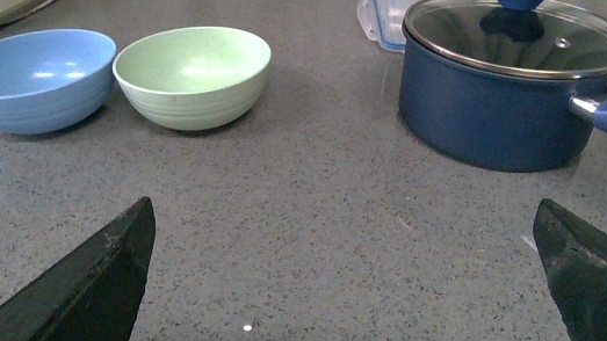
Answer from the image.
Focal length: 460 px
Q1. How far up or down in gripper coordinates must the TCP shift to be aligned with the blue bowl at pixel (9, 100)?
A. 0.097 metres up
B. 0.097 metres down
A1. B.

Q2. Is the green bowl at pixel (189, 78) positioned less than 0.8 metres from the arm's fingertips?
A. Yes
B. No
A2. A.

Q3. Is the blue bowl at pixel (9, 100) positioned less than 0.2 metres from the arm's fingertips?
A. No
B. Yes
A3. A.

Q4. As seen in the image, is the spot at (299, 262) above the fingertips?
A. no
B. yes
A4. A.

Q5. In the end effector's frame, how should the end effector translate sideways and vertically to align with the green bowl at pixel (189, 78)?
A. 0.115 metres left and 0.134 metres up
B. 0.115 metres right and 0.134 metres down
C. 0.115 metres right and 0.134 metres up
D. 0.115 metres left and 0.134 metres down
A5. D.

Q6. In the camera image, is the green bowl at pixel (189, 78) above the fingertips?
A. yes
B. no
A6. A.

